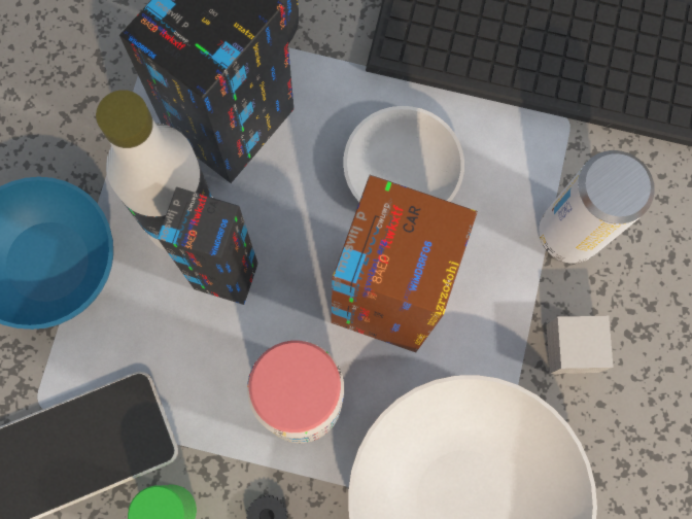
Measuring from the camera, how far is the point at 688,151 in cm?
80.2

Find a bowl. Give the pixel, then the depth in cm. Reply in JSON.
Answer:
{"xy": [405, 152], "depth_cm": 79.3}

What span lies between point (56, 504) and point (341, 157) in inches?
13.86

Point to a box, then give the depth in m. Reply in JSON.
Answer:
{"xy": [209, 244], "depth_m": 0.600}

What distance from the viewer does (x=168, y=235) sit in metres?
0.601

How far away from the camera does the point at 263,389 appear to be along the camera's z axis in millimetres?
612

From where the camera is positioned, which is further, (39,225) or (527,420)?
(39,225)

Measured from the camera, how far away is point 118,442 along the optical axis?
0.733 metres

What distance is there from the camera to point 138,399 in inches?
29.14

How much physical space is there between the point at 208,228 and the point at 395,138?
245mm

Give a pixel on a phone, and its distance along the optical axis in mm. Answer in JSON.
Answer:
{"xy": [68, 451], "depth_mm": 730}

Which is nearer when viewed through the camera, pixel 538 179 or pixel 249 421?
pixel 249 421

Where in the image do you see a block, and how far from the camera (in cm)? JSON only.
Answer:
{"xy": [579, 344], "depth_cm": 72.5}

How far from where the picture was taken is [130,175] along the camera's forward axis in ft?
2.007

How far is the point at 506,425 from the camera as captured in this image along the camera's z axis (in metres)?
0.735

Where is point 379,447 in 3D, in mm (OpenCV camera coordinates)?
(25, 141, 718)

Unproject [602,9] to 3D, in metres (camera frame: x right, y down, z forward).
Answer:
(0.219, -0.212, 0.810)

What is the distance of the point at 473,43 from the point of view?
0.805 metres

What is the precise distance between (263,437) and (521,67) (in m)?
0.370

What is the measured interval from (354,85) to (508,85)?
5.06 inches
